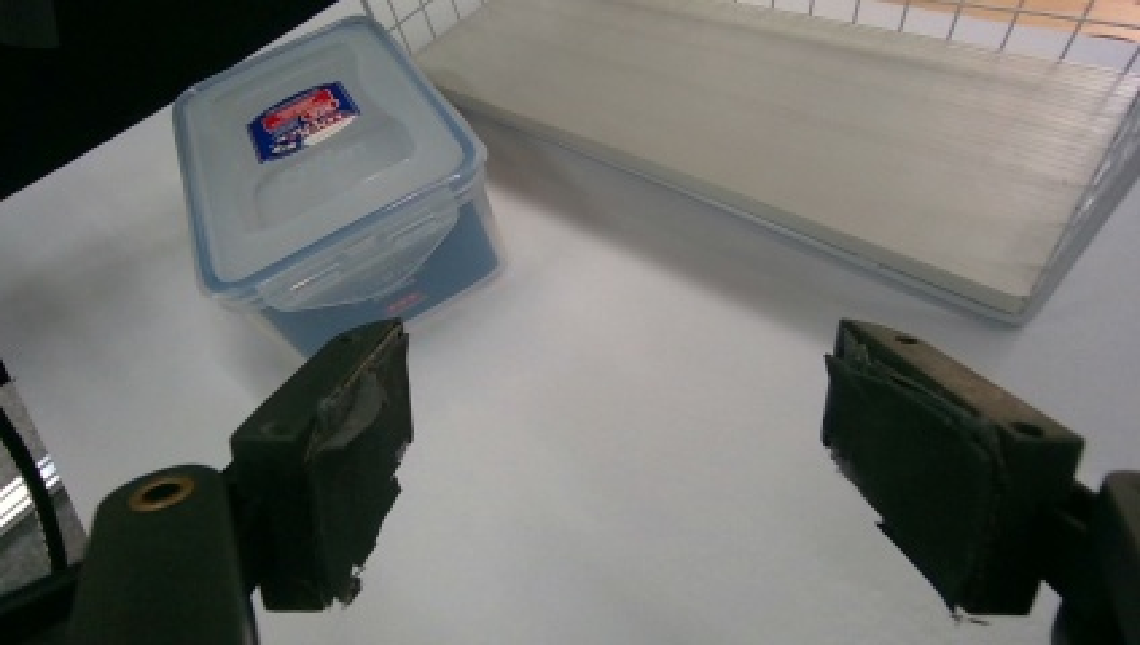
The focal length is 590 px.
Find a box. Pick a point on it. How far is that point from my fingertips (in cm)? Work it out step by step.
Where the fingertips would meet: at (615, 356), depth: about 11.2 cm
Box: at (334, 173), depth: about 24.9 cm
Ahead = object depth - fingertip depth = 24.9 - 11.2 = 13.7 cm
Right of the fingertips: about -10.9 cm
Down from the fingertips: about -7.0 cm
Straight-line distance = sqrt(ahead^2 + right^2 + down^2) = sqrt(13.7^2 + (-10.9)^2 + (-7.0)^2) = 18.9 cm
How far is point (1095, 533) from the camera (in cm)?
6.1
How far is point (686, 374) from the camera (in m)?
0.24
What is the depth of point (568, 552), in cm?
20.7
